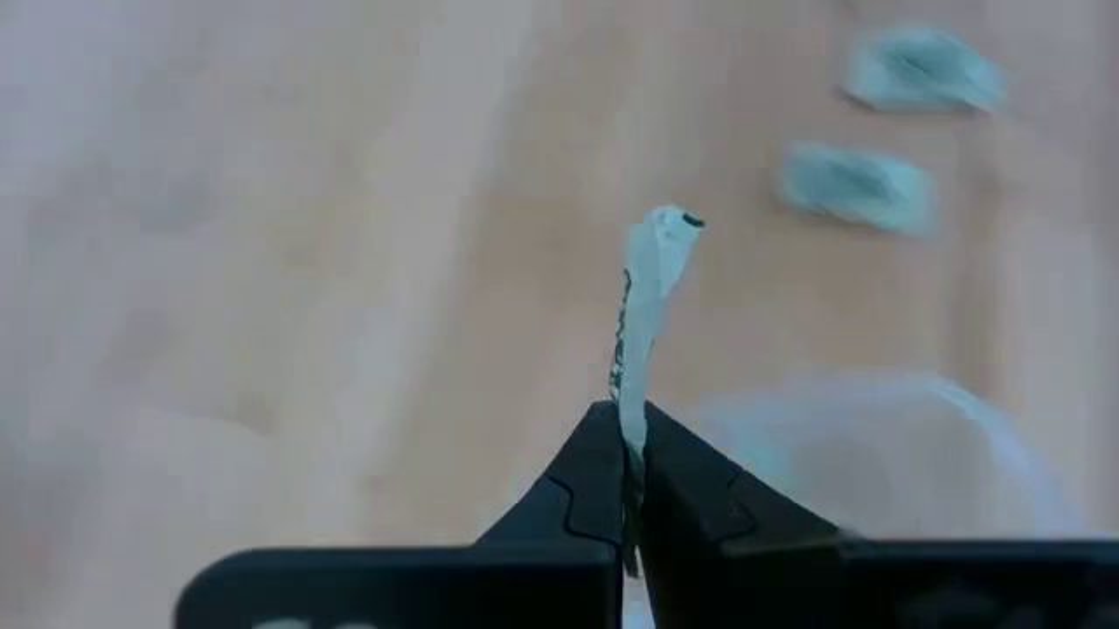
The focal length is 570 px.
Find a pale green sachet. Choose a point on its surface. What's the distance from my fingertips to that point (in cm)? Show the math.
Where the fingertips would meet: at (616, 420), depth ≈ 11.0 cm
Pale green sachet: at (918, 72), depth ≈ 23.7 cm
Ahead = object depth - fingertip depth = 23.7 - 11.0 = 12.7 cm
Right of the fingertips ≈ 14.0 cm
Down from the fingertips ≈ -12.5 cm
Distance = √(ahead² + right² + down²) = √(12.7² + 14.0² + (-12.5)²) = 22.7 cm
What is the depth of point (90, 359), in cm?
21.8
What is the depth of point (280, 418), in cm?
20.5
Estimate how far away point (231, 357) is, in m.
0.214
